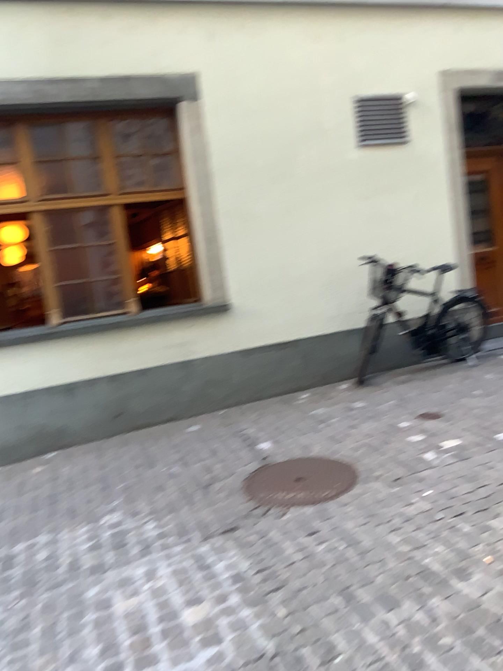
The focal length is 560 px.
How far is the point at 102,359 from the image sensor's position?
195 inches

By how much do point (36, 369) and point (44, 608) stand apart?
103 inches

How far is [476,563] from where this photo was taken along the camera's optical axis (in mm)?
2242

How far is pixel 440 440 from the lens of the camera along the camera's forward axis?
3.75 metres

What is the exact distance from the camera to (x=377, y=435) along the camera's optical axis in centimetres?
405

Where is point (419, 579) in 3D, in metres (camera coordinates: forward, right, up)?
(2.21, 0.67, -0.99)

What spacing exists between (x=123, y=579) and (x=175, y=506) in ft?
2.57

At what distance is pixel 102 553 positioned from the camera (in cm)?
292

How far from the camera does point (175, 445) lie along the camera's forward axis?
14.8 feet

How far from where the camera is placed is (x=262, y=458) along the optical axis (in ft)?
13.0

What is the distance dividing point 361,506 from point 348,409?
1.83 meters

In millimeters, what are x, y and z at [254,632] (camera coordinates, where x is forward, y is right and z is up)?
(2070, 14, -1127)

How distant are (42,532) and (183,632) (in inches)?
59.8

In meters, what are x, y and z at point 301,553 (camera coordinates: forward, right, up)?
(2.59, 0.24, -1.04)

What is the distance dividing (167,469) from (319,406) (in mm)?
1596

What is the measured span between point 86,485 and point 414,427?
2.39 m

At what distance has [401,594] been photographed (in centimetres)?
213

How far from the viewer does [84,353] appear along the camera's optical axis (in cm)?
490
